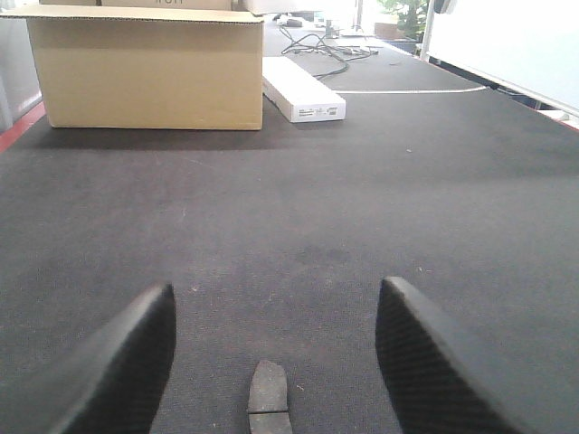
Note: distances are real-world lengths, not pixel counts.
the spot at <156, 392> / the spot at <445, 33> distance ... 189.5 cm.
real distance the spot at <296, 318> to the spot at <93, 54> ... 69.2 cm.
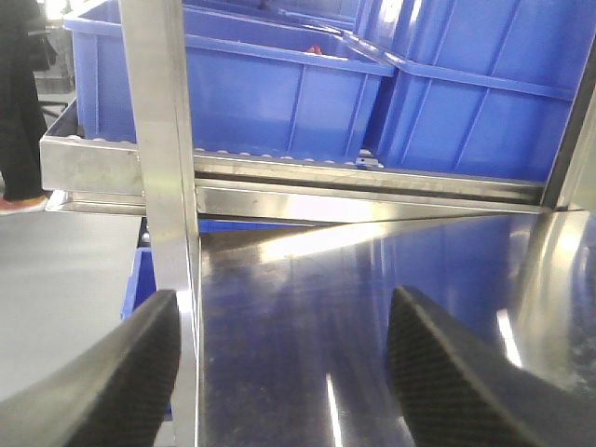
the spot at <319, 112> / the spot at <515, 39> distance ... 30.6 cm.
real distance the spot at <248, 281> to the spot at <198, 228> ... 13.5 cm.
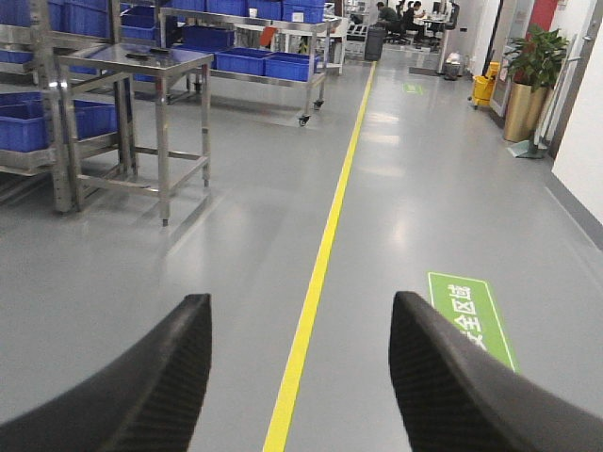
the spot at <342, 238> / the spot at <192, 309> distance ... 231.3 cm.
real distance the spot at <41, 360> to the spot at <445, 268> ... 169.0 cm.
